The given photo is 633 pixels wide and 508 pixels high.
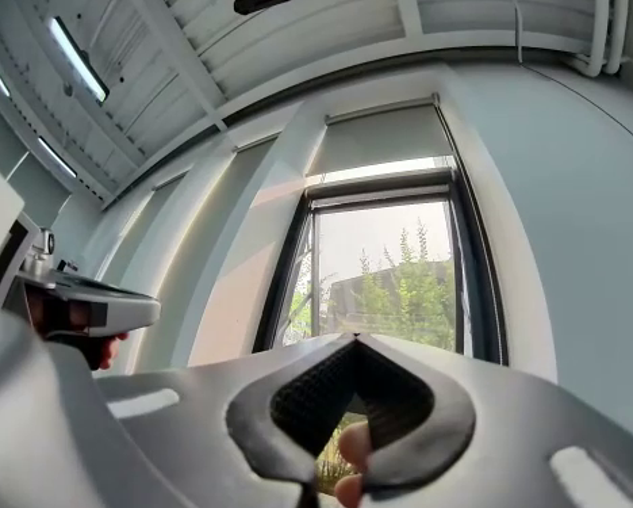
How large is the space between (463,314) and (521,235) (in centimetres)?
52.6

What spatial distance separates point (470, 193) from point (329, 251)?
694 millimetres

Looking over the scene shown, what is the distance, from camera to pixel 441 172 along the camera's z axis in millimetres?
713

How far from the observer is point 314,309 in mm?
1020

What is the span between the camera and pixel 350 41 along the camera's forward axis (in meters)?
0.954

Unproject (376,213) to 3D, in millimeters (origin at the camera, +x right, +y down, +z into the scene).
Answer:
(290, -197, 949)

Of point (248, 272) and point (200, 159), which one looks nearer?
point (248, 272)

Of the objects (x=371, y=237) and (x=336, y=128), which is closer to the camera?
(x=371, y=237)

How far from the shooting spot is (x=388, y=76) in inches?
36.50

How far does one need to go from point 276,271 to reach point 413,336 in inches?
25.06

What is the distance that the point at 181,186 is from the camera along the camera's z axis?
55.55 inches

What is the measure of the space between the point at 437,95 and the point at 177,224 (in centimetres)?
188.4

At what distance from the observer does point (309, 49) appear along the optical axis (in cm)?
107.3

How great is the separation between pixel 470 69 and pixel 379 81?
55.9cm

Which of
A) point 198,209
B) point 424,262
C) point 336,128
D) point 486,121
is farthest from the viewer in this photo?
point 198,209

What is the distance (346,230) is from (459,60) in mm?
1397

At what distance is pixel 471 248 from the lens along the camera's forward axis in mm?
546

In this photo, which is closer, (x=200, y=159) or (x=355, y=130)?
(x=355, y=130)

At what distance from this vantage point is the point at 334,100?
3.766 ft

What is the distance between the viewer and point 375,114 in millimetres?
1111

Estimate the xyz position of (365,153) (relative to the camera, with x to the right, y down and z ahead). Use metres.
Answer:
(0.240, -0.511, 0.945)

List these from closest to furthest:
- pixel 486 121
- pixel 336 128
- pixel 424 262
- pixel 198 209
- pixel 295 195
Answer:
1. pixel 486 121
2. pixel 424 262
3. pixel 295 195
4. pixel 336 128
5. pixel 198 209

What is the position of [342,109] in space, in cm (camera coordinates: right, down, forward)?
(14.7, -97.8, 118.2)
